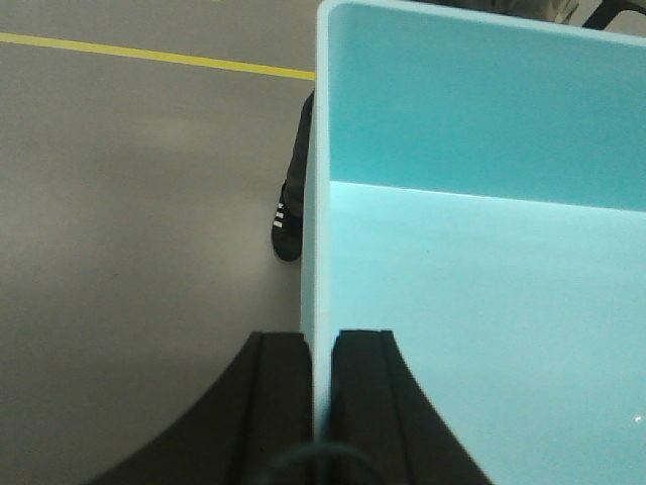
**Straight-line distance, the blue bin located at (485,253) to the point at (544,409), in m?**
0.076 metres

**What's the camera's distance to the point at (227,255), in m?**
1.373 metres

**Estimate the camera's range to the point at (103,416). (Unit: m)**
1.098 metres

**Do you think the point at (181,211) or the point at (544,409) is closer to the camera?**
the point at (544,409)

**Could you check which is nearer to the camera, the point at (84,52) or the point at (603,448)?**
the point at (603,448)

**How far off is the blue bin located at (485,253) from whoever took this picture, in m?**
0.253 metres

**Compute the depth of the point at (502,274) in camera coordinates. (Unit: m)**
0.250 metres

